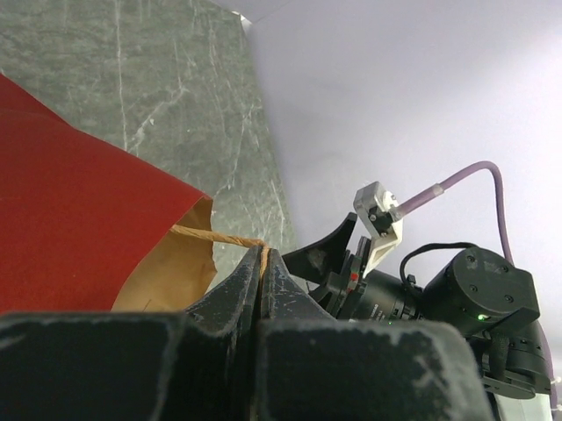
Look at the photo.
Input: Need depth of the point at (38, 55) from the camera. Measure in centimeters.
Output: 41.8
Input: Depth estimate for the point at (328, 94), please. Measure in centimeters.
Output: 78.9
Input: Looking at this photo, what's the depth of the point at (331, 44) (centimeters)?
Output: 76.1
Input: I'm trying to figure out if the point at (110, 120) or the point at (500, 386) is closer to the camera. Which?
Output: point at (500, 386)
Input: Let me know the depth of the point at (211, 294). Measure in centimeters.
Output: 9.4
